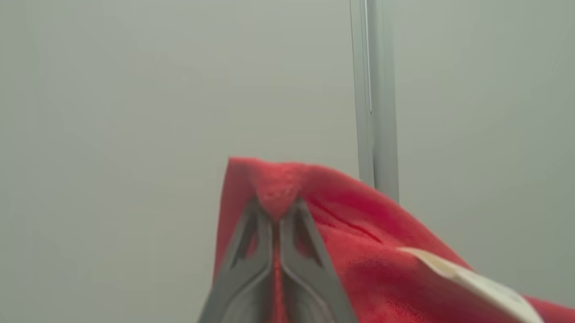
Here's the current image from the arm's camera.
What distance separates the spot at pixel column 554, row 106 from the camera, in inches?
I'd say 24.0 in.
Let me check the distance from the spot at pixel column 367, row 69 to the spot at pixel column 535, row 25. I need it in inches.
The distance is about 11.4 in.
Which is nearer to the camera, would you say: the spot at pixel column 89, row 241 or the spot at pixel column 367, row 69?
Looks like the spot at pixel column 89, row 241.
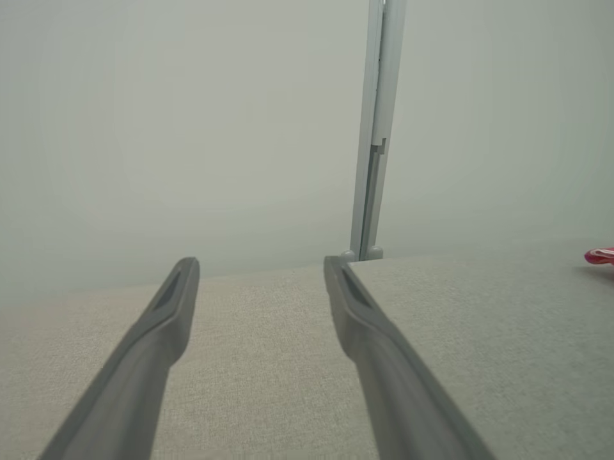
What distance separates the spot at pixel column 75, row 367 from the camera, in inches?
I'd say 10.2 in.
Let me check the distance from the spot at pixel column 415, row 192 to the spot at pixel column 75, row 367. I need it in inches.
The distance is about 29.5 in.
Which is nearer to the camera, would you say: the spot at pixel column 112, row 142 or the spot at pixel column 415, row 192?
Looks like the spot at pixel column 112, row 142.
